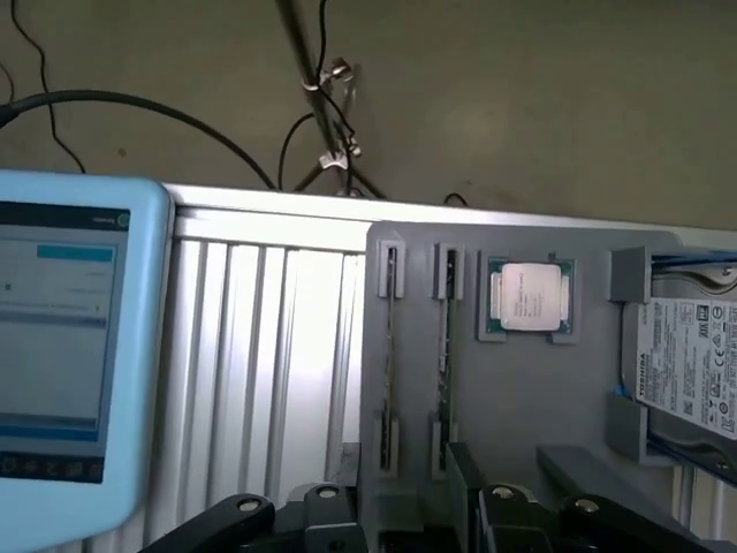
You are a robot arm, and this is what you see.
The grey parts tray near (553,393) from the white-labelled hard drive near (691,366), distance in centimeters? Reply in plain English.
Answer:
Somewhere around 8.6 cm.
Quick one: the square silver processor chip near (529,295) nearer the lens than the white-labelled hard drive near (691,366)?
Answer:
No.
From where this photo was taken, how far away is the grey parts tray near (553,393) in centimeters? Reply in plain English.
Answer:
It's about 29.4 cm away.
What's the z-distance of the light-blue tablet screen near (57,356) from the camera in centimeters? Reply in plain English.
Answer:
It's roughly 27.1 cm from the lens.
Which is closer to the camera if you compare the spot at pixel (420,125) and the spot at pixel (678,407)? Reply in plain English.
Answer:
The spot at pixel (678,407) is in front.
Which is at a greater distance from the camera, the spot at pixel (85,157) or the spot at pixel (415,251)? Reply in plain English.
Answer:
Looks like the spot at pixel (85,157).
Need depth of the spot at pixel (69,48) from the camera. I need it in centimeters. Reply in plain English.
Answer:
The spot at pixel (69,48) sits about 119.0 cm away.
